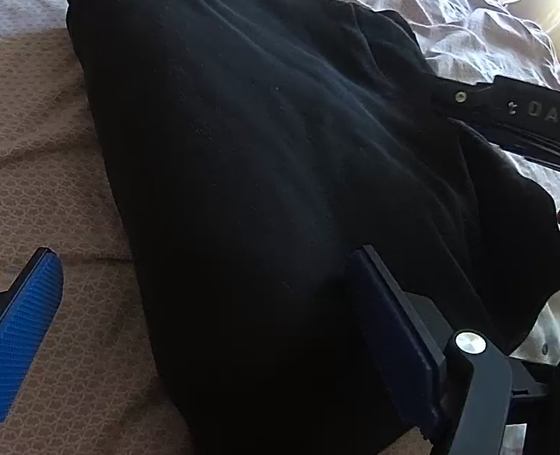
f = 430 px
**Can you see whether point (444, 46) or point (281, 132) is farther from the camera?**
I think point (444, 46).

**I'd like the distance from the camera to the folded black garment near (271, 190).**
It's 129 millimeters away.

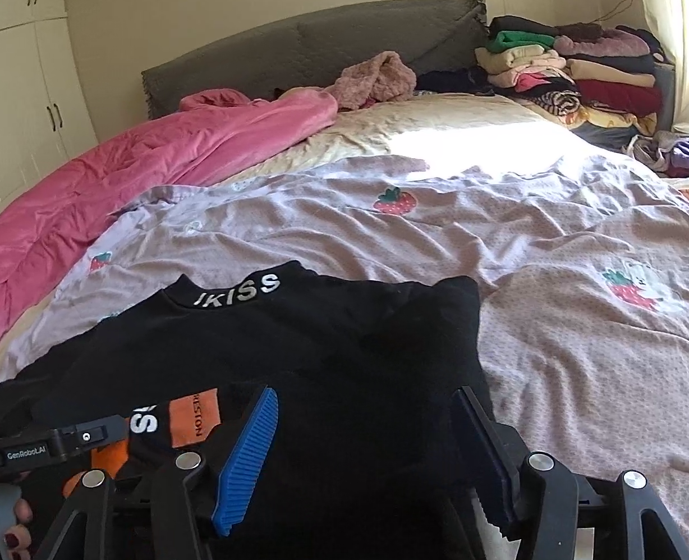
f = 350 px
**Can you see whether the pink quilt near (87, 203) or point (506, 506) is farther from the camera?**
I think the pink quilt near (87, 203).

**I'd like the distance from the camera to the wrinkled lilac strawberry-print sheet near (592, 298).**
It's 226 millimeters away.

